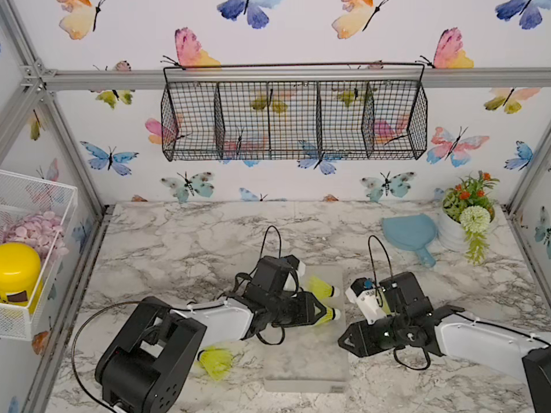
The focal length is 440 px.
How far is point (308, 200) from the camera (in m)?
1.250
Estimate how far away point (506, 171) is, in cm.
117.2
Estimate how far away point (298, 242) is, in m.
1.165
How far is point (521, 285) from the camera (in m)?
1.075
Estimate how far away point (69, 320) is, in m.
1.039
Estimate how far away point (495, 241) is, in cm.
116.2
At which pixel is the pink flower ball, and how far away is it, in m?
(44, 231), 0.705 m
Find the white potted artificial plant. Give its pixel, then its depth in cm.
(468, 209), 101.9 cm
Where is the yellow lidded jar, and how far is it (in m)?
(13, 271), 0.641 m
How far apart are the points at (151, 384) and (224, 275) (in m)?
0.590
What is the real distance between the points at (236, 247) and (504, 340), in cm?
72.7
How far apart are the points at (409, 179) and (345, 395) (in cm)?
62.0
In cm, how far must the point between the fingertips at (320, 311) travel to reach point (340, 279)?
9.7
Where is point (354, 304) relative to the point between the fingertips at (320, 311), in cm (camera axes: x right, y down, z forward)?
6.0, -2.7, -9.7
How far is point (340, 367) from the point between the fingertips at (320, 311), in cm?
12.7
